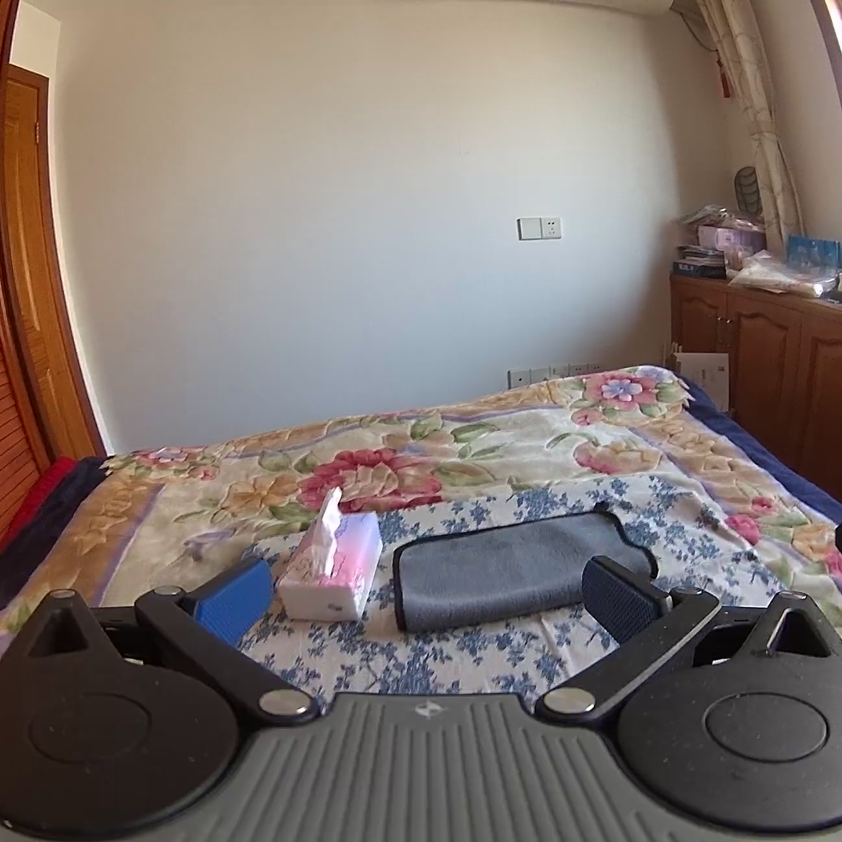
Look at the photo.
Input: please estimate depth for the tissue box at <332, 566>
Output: Along the camera's viewing axis, the tissue box at <332, 566> is 52.3 centimetres out.
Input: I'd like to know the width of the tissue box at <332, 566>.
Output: The real-world width of the tissue box at <332, 566> is close to 9.9 centimetres.
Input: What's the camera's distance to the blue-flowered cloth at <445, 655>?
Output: The camera sees the blue-flowered cloth at <445, 655> at a depth of 45.4 centimetres.
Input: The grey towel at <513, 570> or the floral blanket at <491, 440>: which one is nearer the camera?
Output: In the comparison between the grey towel at <513, 570> and the floral blanket at <491, 440>, the closer to the camera is the grey towel.
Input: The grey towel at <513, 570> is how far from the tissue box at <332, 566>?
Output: A string stretched from the tissue box at <332, 566> to the grey towel at <513, 570> would measure 21.2 centimetres.
